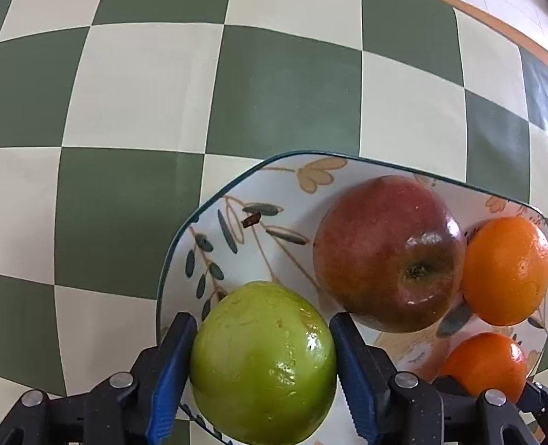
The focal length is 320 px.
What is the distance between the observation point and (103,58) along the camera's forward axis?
0.14 metres

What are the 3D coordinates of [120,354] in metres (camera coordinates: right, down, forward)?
(-0.083, 0.071, 0.146)

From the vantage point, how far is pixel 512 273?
0.409ft

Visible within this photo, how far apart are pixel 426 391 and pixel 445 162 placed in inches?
5.80

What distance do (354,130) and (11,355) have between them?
0.812 ft

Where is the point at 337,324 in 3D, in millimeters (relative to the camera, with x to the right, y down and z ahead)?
(24, 38, 110)

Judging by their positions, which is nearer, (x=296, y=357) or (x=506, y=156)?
(x=296, y=357)

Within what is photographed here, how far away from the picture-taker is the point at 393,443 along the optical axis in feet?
0.20

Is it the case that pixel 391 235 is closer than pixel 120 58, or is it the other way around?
pixel 391 235

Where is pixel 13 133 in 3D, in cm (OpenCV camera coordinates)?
(-14.8, -5.4, 12.9)

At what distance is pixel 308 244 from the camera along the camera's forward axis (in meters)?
0.15

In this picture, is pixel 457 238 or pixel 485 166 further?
pixel 485 166

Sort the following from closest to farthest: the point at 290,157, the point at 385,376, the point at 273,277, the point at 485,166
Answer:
the point at 385,376 < the point at 290,157 < the point at 273,277 < the point at 485,166

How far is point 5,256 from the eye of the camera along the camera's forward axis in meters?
0.13

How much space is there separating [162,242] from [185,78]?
0.09 metres

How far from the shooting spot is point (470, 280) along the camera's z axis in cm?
14.6

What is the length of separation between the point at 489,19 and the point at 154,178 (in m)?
0.29

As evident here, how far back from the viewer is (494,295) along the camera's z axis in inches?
5.16

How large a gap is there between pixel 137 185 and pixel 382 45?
0.16 meters

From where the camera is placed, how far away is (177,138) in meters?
0.15

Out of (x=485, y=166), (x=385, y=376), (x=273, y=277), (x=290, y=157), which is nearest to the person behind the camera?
(x=385, y=376)

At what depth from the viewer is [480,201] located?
0.15 metres

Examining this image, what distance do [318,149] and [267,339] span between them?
0.10 m
